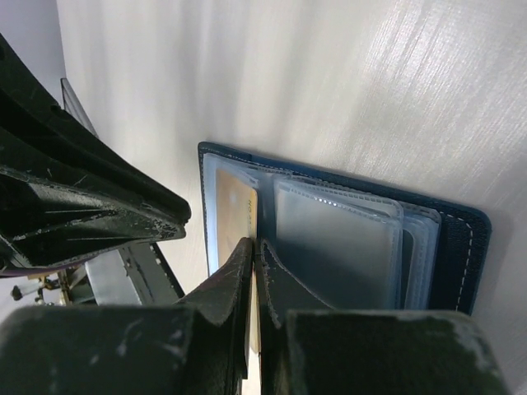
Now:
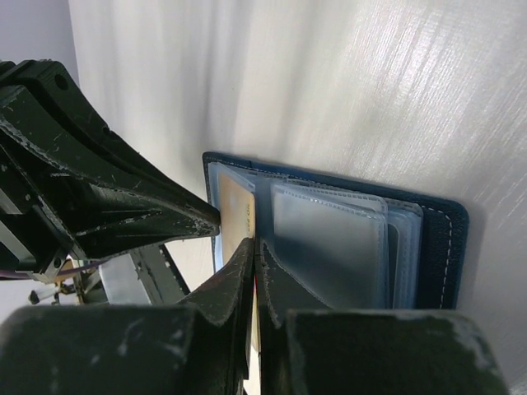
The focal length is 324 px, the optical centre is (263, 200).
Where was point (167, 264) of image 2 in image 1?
[158, 261]
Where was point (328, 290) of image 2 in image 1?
[331, 295]
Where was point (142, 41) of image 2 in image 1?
[133, 28]
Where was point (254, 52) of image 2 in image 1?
[254, 41]
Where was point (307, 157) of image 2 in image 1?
[311, 155]
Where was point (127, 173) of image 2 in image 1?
moved
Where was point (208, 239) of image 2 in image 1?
[202, 236]
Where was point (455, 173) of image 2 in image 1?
[477, 176]
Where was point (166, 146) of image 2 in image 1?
[158, 140]
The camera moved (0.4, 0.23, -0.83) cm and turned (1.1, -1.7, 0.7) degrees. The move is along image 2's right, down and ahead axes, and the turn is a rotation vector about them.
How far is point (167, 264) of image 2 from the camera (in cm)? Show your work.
In image 1: (158, 261)
Lens distortion: small
With the camera's turn undone = (158, 261) rotated by (-1.1, 1.7, -0.7) degrees = (169, 268)
Disparity in y = 268 - 264 = 4 px, too small to triangulate
Depth ≈ 34.2 cm
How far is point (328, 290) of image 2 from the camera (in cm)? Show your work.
In image 1: (331, 295)
Lens distortion: small
With the camera's turn undone = (331, 295) rotated by (-1.1, 1.7, -0.7) degrees = (343, 302)
Disparity in x = 343 - 328 = 15 px
Pixels from centre = 343 - 263 = 80 px
Depth = (focal length * move right - pixels from centre * move ahead) / disparity = (324 * 0.4 - 80 * (-0.83)) / 15 = (129.6 - (-66.4)) / 15 = 196 / 15 = 13.1 cm
